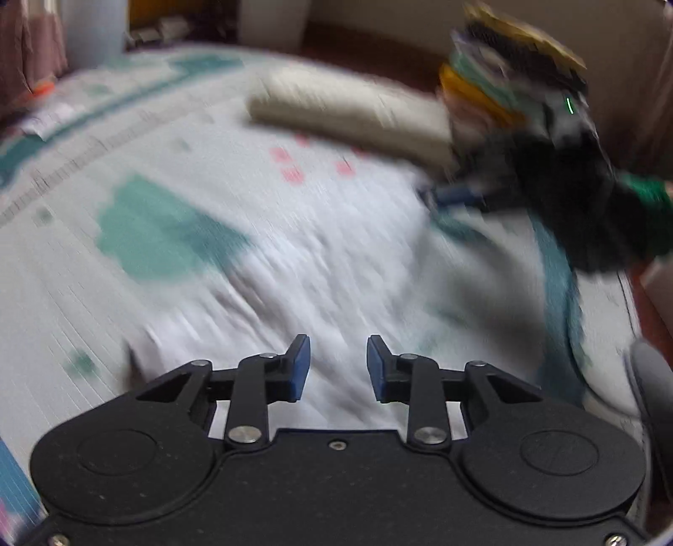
Q1. How far is the spot at x=140, y=455 from me, looking through this camera, in centimeters?
A1. 4.6 centimeters from the camera.

Q2. How far off is the spot at x=330, y=468 from whoever took this picture, in centimeters?
A2. Somewhere near 5.2 centimeters.

Q3. Depth estimate for the spot at x=333, y=345, please. (in centimeters)
A3. Estimated at 22.1 centimeters.

Q4. distance camera the spot at x=602, y=231
(in centimeters)
A4. It's 16.3 centimeters away.

Q5. What's the camera depth reading for the spot at x=381, y=96, in centimeters?
A5. Depth: 38.9 centimeters.

